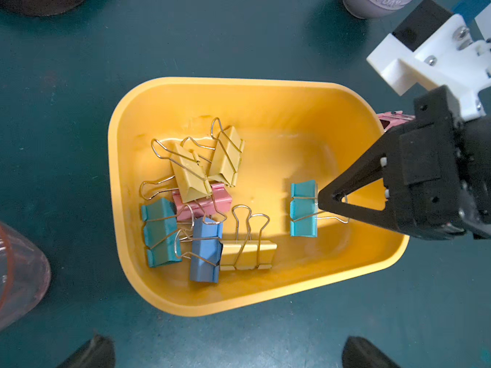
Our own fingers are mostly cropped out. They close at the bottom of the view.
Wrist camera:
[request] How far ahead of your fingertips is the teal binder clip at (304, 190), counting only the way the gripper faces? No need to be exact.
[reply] 17 cm
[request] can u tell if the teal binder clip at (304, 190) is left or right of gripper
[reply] right
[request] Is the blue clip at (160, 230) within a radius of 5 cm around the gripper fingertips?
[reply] no
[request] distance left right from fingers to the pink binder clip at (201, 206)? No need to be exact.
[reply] left by 2 cm
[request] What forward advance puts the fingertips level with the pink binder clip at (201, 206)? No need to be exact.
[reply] 13 cm
